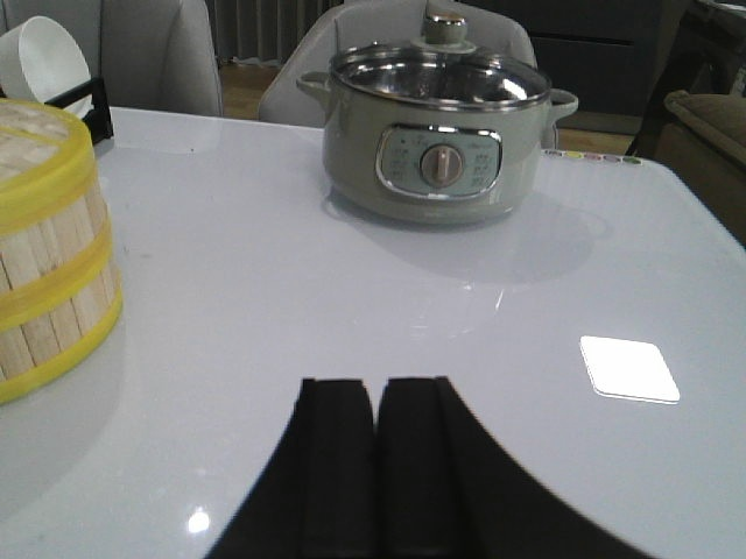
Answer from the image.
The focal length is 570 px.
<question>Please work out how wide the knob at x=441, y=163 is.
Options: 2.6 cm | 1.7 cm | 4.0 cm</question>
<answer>4.0 cm</answer>
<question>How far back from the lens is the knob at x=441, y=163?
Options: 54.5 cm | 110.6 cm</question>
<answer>54.5 cm</answer>
